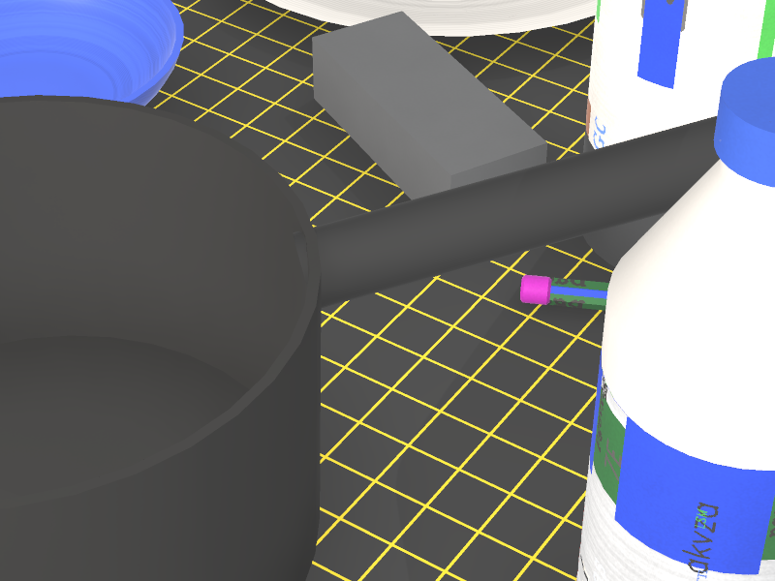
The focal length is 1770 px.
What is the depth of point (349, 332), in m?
0.59
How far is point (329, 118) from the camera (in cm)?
68.8
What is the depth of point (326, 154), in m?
0.67
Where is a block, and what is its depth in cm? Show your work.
Position in the image: (418, 107)
Edges: (374, 160), (460, 64)
Size in the image = √((460 − 374)² + (160 − 64)²) = 129 px
Real size ≈ 4.9 cm
Distance from the camera = focal length × real size ÷ size in the image = 1770 × 4.9 ÷ 129 = 67.2 cm
